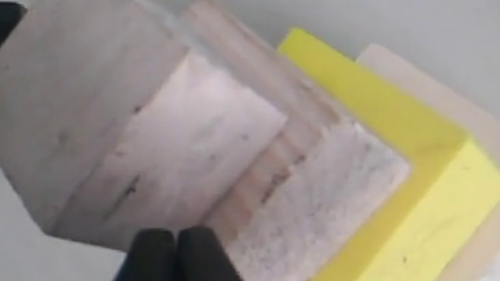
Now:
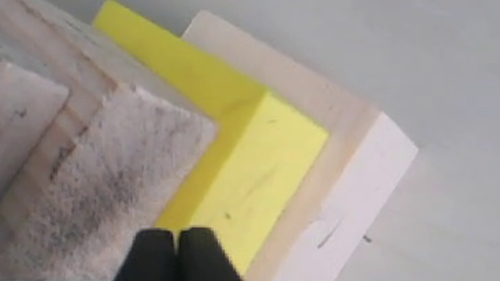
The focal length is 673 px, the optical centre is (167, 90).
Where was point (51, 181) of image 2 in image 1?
[262, 205]
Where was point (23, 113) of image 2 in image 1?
[246, 136]
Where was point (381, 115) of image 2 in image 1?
out of view
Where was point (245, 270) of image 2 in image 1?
out of view
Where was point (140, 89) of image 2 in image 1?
[357, 124]
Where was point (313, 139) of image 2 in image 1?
[495, 188]
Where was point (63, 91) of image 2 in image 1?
[282, 119]
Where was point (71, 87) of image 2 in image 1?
[290, 115]
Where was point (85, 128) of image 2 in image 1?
[302, 157]
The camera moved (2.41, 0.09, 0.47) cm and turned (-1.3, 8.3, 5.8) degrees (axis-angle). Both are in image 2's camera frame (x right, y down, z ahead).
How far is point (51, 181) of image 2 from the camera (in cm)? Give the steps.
In image 1: (262, 205)
Lens distortion: small
Without the rotation = (262, 205) rotated by (1.3, -8.3, -5.8) degrees = (174, 183)
Shift in x = 174 − 51 = 123 px
Pixels from centre = 174 − 167 = 7 px
Depth = (focal length × move right − pixels from centre × move ahead) ÷ shift = (673 × 2.41 − 7 × 0.47) ÷ 123 = (1621.93 − 3.29) ÷ 123 = 1618.64 ÷ 123 = 13.2 cm
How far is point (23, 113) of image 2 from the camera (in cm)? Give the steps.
In image 1: (246, 136)
Lens distortion: small
Without the rotation = (246, 136) rotated by (1.3, -8.3, -5.8) degrees = (152, 117)
Shift in x = 152 − 23 = 129 px
Pixels from centre = 152 − 167 = -15 px
Depth = (focal length × move right − pixels from centre × move ahead) ÷ shift = (673 × 2.41 − (-15) × 0.47) ÷ 129 = (1621.93 − (-7.05)) ÷ 129 = 1628.98 ÷ 129 = 12.6 cm
